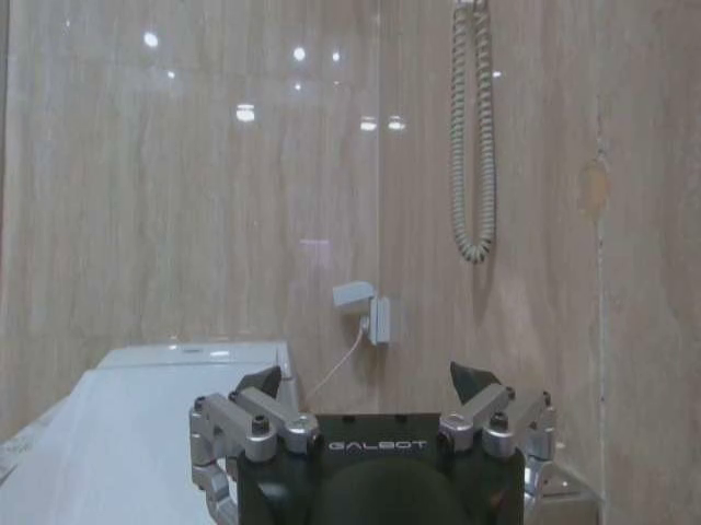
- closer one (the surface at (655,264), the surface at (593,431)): surface at (655,264)
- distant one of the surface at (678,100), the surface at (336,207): surface at (336,207)
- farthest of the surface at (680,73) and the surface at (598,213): surface at (598,213)
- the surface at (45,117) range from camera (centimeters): 94
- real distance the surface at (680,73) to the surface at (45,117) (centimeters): 129
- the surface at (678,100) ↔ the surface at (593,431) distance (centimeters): 18
